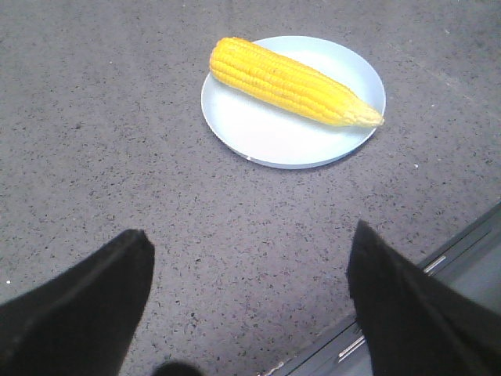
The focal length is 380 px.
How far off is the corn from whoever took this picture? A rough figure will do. ~36 centimetres.
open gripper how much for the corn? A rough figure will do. ~5 centimetres.
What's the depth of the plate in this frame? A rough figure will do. ~37 centimetres.
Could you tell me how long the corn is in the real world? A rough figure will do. ~18 centimetres.
